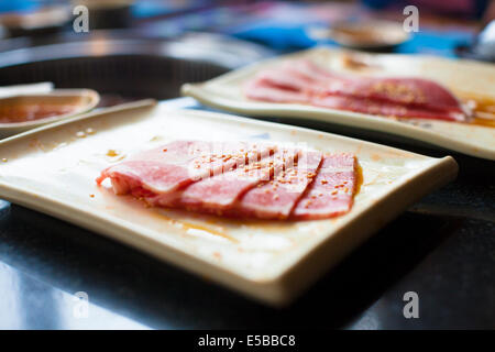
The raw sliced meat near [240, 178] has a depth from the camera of 32.4 centimeters.
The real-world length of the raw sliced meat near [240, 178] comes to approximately 12.0 centimeters.
